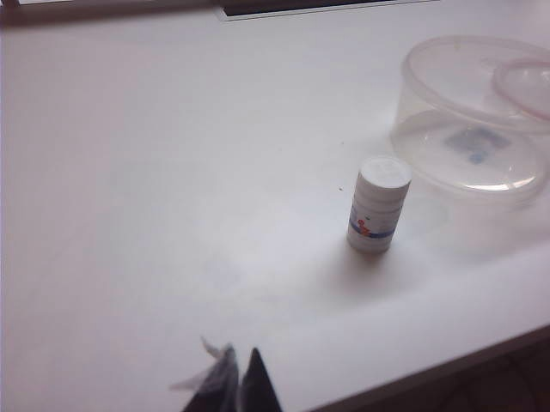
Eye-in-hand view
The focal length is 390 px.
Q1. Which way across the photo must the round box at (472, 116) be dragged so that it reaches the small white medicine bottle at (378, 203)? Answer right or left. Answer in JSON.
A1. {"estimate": "left"}

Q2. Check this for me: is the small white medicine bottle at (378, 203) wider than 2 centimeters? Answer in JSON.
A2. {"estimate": true}

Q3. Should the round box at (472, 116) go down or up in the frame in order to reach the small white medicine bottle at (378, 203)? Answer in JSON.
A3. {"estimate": "down"}

